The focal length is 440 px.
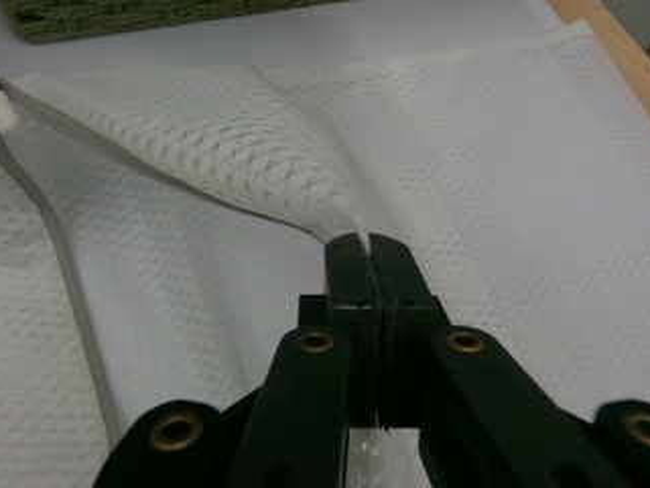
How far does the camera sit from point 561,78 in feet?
1.08

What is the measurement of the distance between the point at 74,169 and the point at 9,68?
0.09 m

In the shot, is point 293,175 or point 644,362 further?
point 644,362

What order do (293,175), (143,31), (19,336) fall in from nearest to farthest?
(293,175), (19,336), (143,31)

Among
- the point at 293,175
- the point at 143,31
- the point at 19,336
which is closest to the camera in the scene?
the point at 293,175

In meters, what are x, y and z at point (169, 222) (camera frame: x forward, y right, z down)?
(0.227, -0.080, -0.011)

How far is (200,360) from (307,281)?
0.213 feet

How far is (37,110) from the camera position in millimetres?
206

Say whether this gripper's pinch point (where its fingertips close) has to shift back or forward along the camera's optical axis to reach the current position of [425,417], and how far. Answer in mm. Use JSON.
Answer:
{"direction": "back", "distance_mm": 36}

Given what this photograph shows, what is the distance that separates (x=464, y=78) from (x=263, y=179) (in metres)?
0.23

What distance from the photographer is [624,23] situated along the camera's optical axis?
1.25m

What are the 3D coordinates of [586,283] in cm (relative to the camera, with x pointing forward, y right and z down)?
(25.8, 15.3, 2.3)

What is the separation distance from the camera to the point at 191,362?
0.20m

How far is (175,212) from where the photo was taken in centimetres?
23.1

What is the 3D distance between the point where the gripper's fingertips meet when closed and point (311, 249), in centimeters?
12.6

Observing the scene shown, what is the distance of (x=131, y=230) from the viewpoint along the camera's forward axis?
22.2 centimetres

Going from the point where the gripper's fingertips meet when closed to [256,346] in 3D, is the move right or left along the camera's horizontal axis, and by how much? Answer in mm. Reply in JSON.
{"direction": "left", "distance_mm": 41}

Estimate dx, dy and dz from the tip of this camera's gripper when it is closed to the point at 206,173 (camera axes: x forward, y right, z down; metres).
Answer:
(0.044, -0.051, -0.031)

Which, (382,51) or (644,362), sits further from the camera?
(382,51)

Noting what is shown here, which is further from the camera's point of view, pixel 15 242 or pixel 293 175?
pixel 15 242

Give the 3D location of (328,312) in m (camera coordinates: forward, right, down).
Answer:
(0.085, 0.001, 0.013)

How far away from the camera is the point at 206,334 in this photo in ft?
0.68

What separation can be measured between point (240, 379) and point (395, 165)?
0.15 m

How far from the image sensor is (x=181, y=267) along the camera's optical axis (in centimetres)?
21.9

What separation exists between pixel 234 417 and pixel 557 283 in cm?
24.1

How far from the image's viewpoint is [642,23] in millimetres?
1213

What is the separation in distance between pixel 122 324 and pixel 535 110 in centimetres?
29.5
